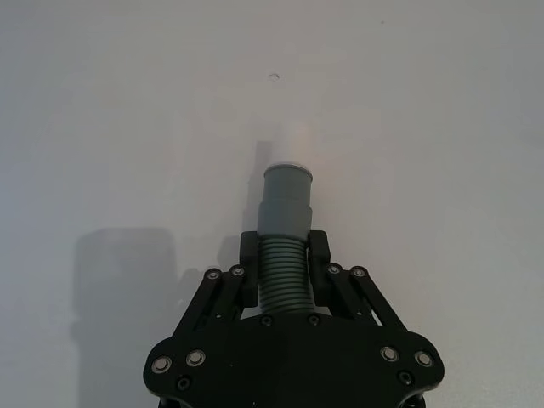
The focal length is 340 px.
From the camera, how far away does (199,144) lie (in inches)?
8.46

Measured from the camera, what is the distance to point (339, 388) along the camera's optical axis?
9.4cm

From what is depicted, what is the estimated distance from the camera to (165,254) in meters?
0.185

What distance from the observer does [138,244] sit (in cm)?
18.8

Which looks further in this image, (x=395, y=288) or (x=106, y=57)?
(x=106, y=57)

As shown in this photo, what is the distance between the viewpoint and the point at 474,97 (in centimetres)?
22.6

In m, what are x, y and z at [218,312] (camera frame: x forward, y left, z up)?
(0.132, 0.021, -0.042)

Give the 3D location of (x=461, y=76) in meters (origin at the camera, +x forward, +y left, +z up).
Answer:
(0.234, -0.134, 0.091)

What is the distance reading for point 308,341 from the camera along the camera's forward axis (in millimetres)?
108

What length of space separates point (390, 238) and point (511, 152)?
0.328 ft

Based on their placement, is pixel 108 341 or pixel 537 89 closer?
pixel 108 341

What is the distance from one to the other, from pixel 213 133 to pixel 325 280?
0.403 feet

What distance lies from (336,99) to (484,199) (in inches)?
4.36

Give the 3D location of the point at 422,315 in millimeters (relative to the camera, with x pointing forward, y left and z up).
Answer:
(169, -77, -56)

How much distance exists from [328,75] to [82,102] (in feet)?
0.570

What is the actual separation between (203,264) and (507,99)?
0.226m

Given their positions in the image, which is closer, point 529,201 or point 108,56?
point 529,201

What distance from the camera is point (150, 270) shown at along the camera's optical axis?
182 mm

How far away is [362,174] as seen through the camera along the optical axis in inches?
8.01

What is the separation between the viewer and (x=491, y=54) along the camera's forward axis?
0.794ft

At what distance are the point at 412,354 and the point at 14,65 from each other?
31.6 centimetres
